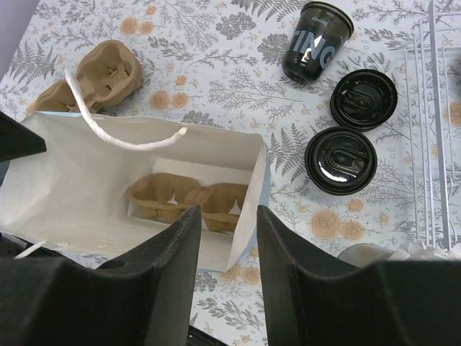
<question>If the black coffee cup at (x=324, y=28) stays put and the brown cup carrier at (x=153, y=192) is nudged sideways toward it, is the brown cup carrier nudged right or left?</question>
<answer>right</answer>
<question>If the photo is flipped horizontally, on which side of the brown cup carrier would the black coffee cup appear: left or right?</question>
<answer>left</answer>
<question>If the image is revealed gradually from the bottom up, which of the black coffee cup or the brown cup carrier appears last?</question>
<answer>the black coffee cup</answer>
